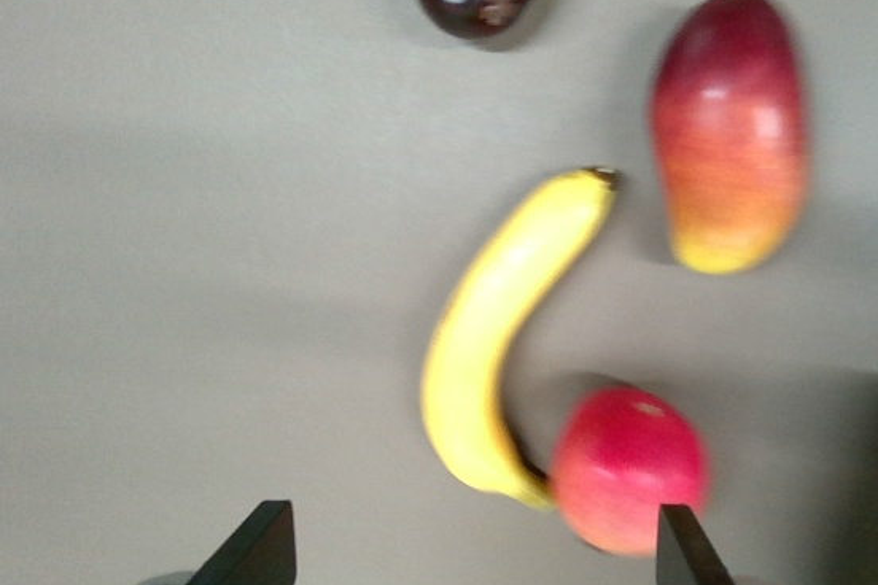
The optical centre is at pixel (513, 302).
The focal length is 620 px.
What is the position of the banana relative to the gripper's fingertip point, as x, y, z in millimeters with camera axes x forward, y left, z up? [127, -32, 103]
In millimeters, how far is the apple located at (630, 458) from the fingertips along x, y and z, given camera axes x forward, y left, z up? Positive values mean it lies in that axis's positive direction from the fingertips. [117, -64, -9]
